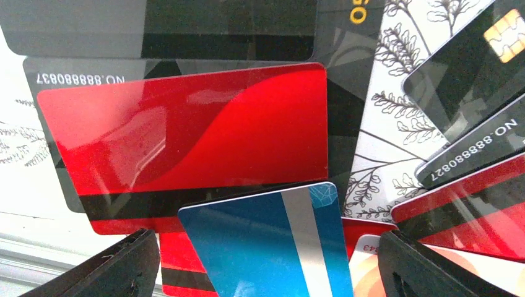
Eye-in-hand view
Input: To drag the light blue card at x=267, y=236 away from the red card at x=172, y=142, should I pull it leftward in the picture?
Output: no
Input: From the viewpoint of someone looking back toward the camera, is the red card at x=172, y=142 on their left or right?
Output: right
